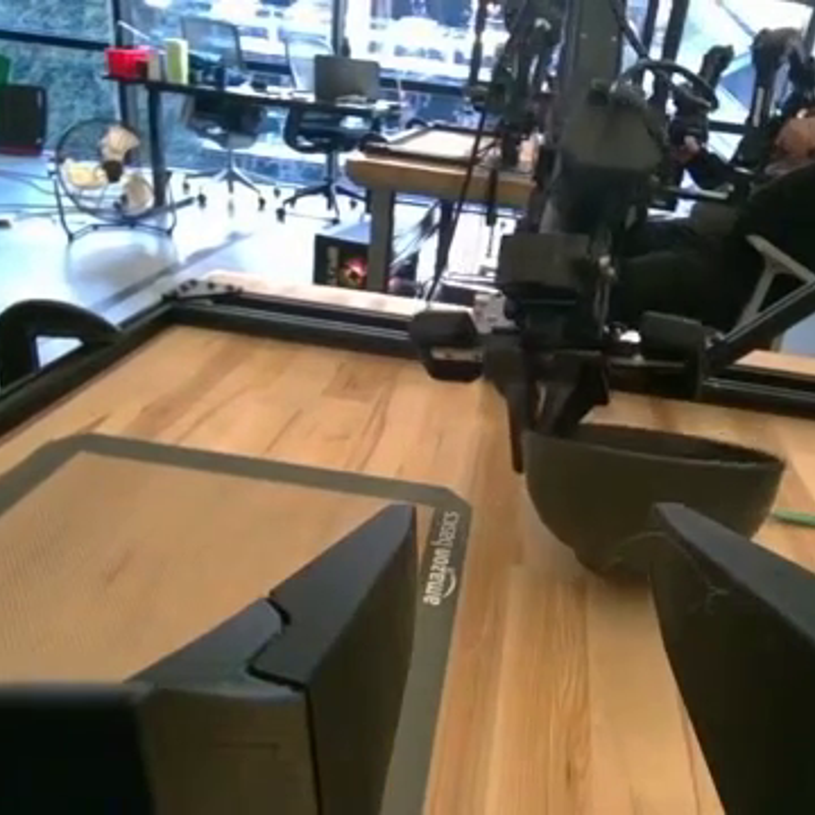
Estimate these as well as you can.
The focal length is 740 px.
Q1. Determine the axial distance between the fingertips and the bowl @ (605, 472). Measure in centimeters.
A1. 24.7 cm

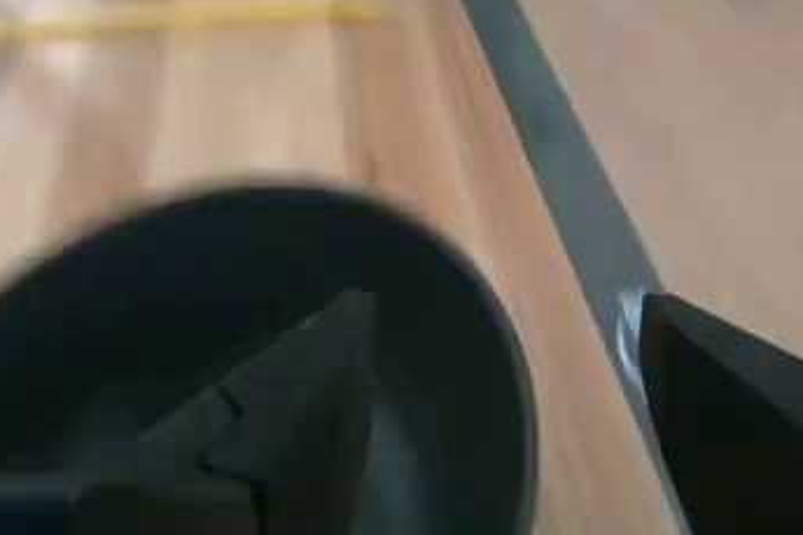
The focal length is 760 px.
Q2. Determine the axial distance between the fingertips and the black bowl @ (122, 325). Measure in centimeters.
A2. 9.7 cm

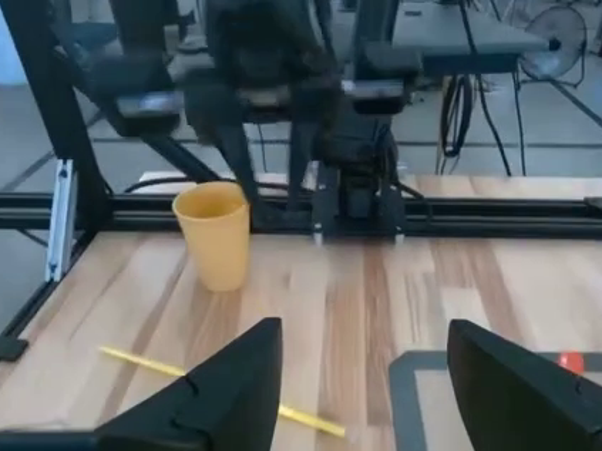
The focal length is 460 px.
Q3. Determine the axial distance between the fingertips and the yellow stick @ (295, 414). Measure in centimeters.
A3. 23.2 cm

